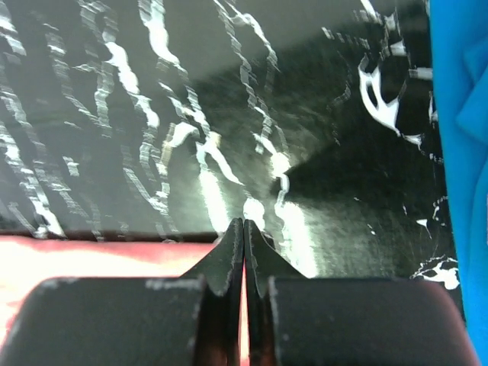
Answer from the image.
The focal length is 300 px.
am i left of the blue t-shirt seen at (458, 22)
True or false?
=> true
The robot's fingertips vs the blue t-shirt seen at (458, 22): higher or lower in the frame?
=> Lower.
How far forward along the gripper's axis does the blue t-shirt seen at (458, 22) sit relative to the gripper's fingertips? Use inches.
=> Roughly 0.8 inches.
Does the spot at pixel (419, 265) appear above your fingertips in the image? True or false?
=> False.
